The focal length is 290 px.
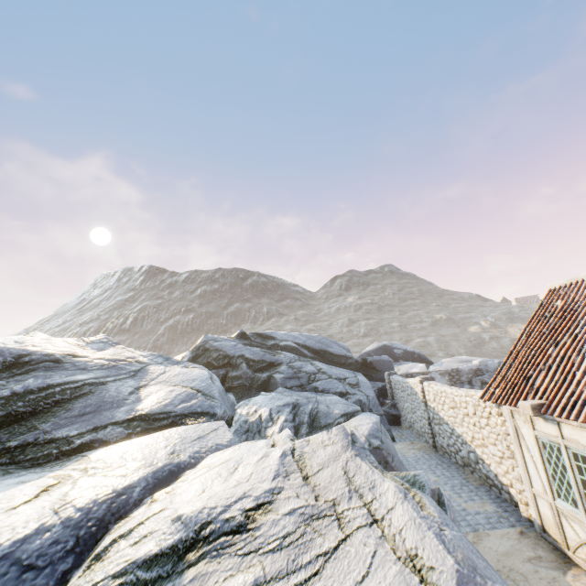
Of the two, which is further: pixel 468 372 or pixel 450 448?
pixel 468 372

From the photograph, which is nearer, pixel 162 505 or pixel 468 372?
pixel 162 505

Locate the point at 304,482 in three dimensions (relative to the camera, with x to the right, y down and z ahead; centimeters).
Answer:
(15, 249, 383)

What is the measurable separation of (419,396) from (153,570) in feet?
45.0

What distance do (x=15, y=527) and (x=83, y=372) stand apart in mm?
7397

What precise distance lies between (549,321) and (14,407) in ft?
47.7

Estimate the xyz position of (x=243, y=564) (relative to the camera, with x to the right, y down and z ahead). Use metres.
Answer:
(-0.48, 2.63, 2.83)

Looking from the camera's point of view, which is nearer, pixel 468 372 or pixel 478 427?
pixel 478 427

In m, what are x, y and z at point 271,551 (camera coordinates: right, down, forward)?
(-0.21, 2.56, 2.90)

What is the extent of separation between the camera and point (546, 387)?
6.66 meters

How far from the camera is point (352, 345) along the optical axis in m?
62.3

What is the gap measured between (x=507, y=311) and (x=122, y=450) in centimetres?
8860

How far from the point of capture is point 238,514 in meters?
3.32

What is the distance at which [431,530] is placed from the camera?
266 centimetres

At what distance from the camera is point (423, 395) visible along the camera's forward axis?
13836 millimetres

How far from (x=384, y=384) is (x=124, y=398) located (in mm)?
16613

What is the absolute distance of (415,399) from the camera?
15.4 m

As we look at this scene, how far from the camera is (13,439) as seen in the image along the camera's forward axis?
7008mm

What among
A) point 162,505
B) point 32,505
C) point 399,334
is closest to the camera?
point 162,505

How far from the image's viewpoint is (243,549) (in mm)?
2973

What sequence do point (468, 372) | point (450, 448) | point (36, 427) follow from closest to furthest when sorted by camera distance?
point (36, 427), point (450, 448), point (468, 372)

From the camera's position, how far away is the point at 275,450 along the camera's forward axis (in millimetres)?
4664

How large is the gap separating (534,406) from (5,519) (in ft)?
31.0
